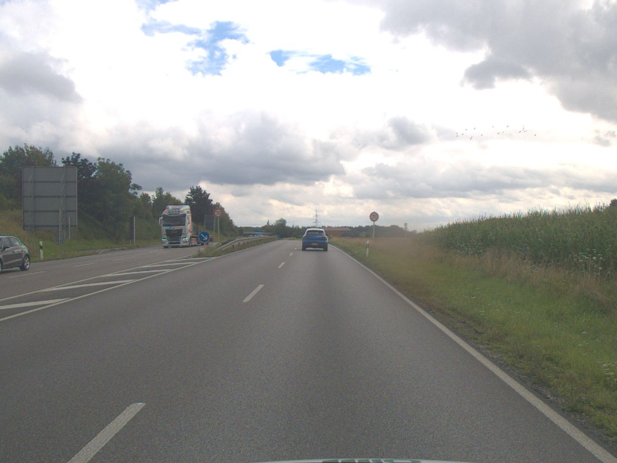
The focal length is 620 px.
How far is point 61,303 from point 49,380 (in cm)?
713

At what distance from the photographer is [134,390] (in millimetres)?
5994

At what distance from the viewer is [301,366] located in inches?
279

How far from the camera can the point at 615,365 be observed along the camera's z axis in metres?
6.74

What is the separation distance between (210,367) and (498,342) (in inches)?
171

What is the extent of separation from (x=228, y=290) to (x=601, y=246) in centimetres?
954

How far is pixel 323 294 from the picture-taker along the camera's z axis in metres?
15.0

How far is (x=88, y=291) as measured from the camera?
51.8 ft

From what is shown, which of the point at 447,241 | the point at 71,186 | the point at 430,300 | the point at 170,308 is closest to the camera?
the point at 170,308

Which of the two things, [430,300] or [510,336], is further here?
[430,300]

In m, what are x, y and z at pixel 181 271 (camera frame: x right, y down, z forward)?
(-4.57, 1.38, 22.64)

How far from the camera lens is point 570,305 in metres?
12.6

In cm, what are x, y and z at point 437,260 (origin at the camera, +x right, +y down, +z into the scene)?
(599, 128, 2873)

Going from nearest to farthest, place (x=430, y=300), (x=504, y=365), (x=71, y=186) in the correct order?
(x=504, y=365)
(x=430, y=300)
(x=71, y=186)

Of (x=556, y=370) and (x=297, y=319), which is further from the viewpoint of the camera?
(x=297, y=319)

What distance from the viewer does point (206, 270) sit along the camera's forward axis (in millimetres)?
23206

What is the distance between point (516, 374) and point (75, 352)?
5322 millimetres

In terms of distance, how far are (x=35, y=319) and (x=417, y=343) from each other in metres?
6.58

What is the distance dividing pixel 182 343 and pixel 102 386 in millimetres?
2304

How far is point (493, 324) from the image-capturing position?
1051cm

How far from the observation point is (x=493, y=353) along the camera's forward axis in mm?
8096

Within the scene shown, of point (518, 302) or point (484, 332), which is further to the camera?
point (518, 302)

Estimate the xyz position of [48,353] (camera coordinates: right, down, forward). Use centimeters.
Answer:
(-325, 146, 799)
